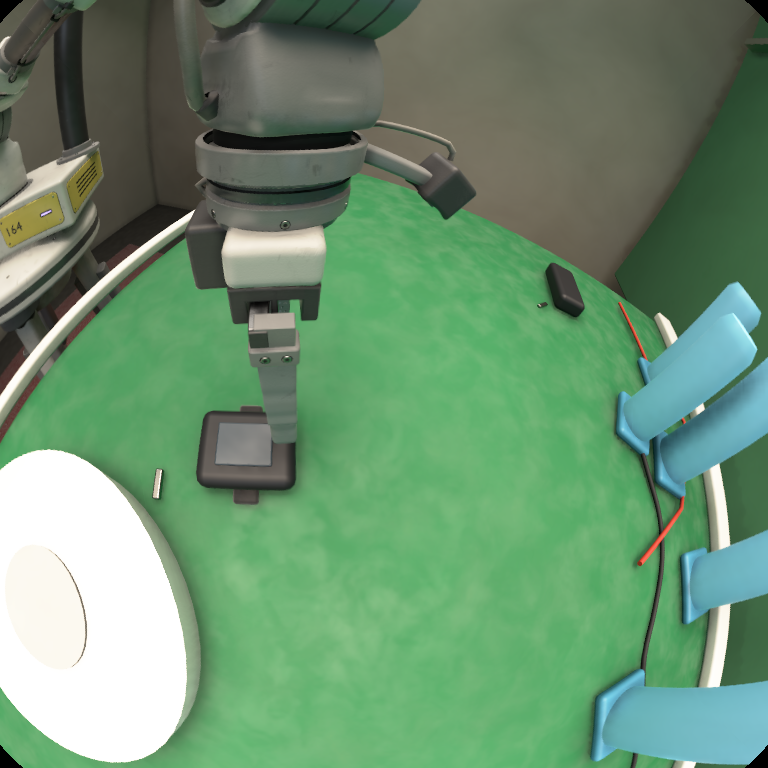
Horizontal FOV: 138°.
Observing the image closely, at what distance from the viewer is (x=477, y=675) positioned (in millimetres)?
184

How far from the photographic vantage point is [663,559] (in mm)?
266

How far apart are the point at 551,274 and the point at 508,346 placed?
260 millimetres

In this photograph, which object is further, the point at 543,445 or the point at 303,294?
the point at 543,445

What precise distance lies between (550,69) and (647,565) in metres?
1.522

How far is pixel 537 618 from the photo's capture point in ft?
0.724

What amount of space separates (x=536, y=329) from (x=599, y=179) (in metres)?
1.140

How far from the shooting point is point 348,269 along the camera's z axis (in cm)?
42.7

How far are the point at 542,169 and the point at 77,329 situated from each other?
88.33 inches

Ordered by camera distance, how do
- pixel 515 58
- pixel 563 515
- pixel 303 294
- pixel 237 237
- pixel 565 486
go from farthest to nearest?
pixel 515 58
pixel 565 486
pixel 563 515
pixel 303 294
pixel 237 237

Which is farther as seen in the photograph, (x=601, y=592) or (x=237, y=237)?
(x=601, y=592)

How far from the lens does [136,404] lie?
0.819ft

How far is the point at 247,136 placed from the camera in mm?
74

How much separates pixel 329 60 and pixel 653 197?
160.8cm

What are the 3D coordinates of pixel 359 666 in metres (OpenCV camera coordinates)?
(-0.019, 0.220, 0.178)

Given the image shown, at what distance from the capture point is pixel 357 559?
0.754 feet

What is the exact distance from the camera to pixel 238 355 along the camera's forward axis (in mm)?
310

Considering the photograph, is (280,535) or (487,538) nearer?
(280,535)

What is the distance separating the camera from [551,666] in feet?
0.626

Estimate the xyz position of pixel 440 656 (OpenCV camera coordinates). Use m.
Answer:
(0.047, 0.226, 0.192)

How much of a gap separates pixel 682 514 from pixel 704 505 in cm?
11.6

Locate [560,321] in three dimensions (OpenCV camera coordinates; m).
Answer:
(0.310, -0.110, 0.491)

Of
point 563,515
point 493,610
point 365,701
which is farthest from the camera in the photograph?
point 563,515
